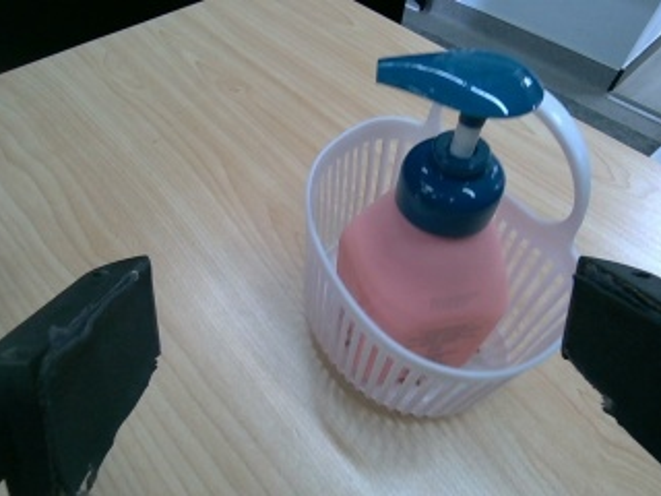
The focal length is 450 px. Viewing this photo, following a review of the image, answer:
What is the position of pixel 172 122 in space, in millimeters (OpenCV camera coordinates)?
(-134, -106, 376)

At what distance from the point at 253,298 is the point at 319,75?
24.6cm

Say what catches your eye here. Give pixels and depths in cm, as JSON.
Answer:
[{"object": "pink bottle", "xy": [426, 280], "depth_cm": 17.4}]

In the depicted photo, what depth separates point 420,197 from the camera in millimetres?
158

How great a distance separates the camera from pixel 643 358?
7.5cm

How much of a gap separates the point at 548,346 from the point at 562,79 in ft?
5.136

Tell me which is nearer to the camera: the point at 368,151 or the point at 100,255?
the point at 368,151

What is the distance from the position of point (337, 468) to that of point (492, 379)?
104mm

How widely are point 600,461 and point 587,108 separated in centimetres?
142.5

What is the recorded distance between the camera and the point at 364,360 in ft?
0.661

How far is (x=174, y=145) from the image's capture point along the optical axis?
0.358 metres

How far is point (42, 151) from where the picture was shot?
351 millimetres

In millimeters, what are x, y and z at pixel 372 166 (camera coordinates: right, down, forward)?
(24, -46, 251)

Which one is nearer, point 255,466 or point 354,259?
point 354,259

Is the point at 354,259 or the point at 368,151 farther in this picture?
the point at 368,151

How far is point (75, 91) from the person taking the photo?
0.398 metres

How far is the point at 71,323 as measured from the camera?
6.4cm

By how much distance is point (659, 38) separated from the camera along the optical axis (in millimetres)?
1494
